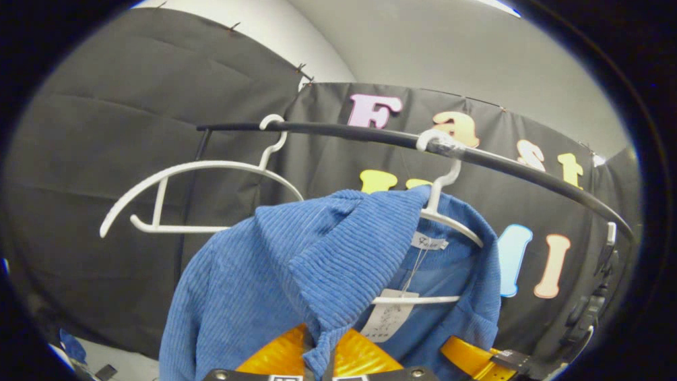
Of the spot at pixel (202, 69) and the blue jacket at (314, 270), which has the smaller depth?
The blue jacket at (314, 270) is in front.

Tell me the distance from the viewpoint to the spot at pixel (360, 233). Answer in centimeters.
Around 14.9cm.

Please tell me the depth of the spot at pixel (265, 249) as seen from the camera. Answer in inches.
Roughly 5.9in from the viewpoint.

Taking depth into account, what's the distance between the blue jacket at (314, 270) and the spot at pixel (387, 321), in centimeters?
18.3cm or so.

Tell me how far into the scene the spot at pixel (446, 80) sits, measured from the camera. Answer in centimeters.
I'd estimate 215.7cm.

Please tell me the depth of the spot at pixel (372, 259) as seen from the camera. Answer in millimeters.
133mm, roughly.

